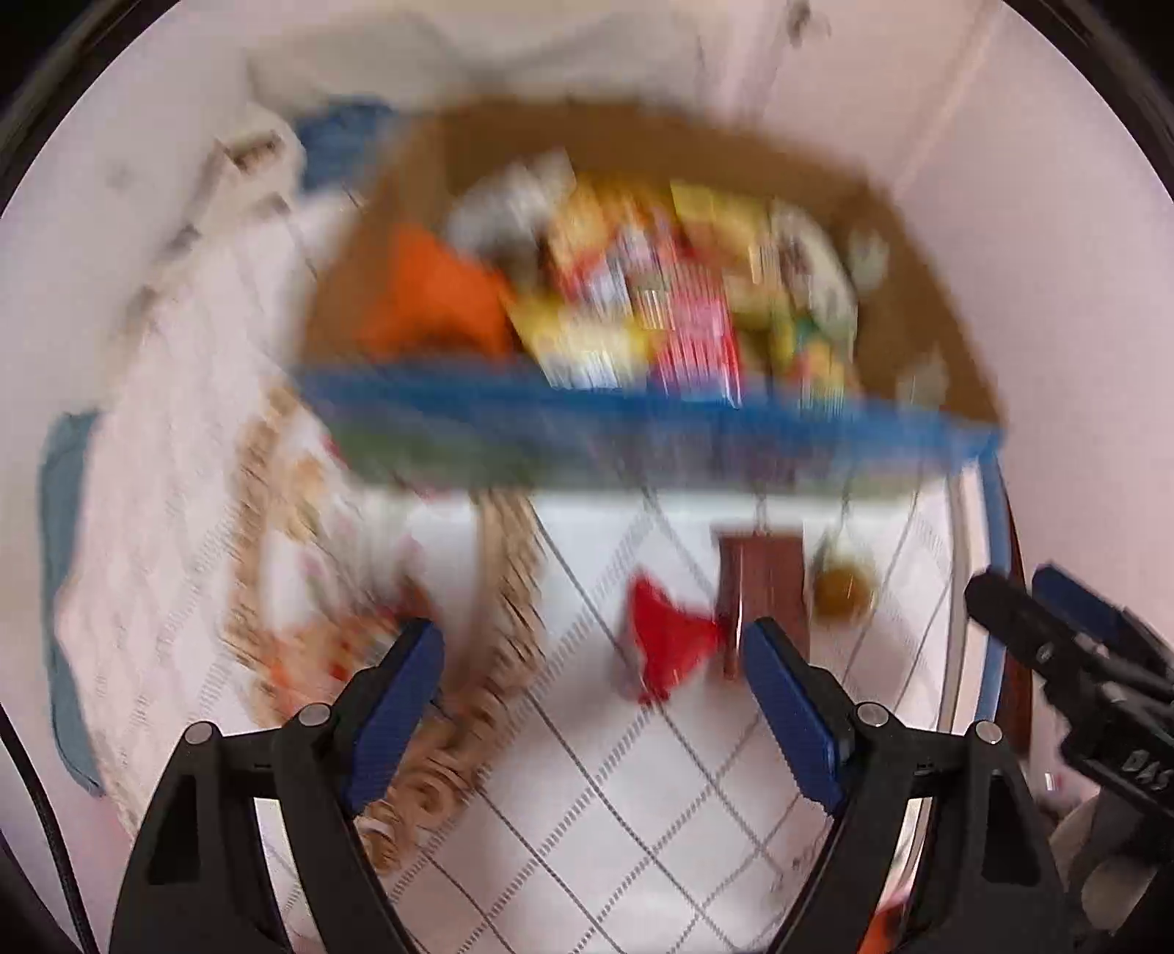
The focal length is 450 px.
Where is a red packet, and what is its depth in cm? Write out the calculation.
Position in the image: (672, 646)
Edge pixels: (631, 640), (721, 626)
Apparent size = √((721 - 631)² + (640 - 626)²) = 91 px
Actual size ≈ 4.8 cm
Depth = focal length × actual size / apparent size = 450 × 4.8 / 91 = 23.7 cm
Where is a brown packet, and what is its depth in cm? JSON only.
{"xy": [764, 580], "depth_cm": 23.3}
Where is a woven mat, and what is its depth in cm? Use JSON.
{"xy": [485, 698], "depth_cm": 21.7}
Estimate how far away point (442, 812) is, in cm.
19.2
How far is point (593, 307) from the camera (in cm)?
22.6
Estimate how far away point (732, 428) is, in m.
0.159
